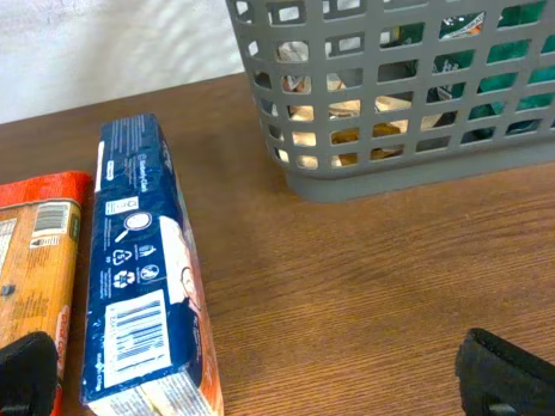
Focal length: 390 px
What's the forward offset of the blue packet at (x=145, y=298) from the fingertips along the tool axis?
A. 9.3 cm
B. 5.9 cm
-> A.
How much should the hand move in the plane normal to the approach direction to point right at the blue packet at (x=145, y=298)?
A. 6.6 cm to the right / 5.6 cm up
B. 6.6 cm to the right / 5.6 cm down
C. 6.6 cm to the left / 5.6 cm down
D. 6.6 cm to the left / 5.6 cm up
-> C.
